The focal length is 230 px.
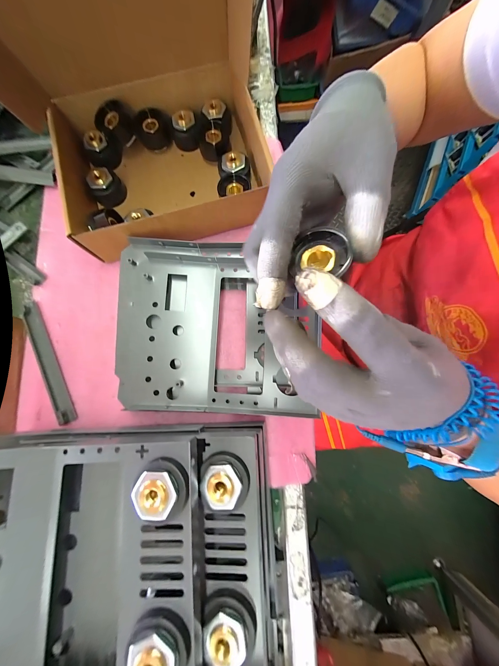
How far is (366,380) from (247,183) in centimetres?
24.3

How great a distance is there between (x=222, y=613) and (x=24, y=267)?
38.3 cm

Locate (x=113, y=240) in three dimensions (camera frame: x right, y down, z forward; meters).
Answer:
(-0.142, -0.096, 0.236)

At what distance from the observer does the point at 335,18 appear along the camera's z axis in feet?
2.59

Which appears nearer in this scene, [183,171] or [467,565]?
[183,171]

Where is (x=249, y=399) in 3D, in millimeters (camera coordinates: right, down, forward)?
(0, 67, 226)

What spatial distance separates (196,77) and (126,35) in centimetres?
16.4

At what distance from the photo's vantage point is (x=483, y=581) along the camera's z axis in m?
0.78

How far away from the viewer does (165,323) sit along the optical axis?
0.755 feet

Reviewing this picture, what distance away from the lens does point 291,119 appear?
1.10m

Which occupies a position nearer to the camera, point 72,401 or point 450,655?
point 72,401

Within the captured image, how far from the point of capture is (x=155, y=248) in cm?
24.8

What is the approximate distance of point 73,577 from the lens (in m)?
0.19

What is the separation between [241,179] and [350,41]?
121.6cm

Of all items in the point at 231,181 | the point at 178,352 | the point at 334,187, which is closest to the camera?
the point at 334,187

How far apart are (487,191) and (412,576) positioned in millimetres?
1288

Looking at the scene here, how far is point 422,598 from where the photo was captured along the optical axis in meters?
0.76

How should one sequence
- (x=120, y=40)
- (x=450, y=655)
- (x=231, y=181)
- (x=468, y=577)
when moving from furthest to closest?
1. (x=468, y=577)
2. (x=450, y=655)
3. (x=120, y=40)
4. (x=231, y=181)

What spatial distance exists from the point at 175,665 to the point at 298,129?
1605 millimetres

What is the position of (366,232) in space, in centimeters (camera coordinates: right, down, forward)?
(6.6, -5.7, 12.7)

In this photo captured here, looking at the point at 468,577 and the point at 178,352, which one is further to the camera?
the point at 468,577

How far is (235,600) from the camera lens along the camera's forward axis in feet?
0.49

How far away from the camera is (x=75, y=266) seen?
0.28 metres
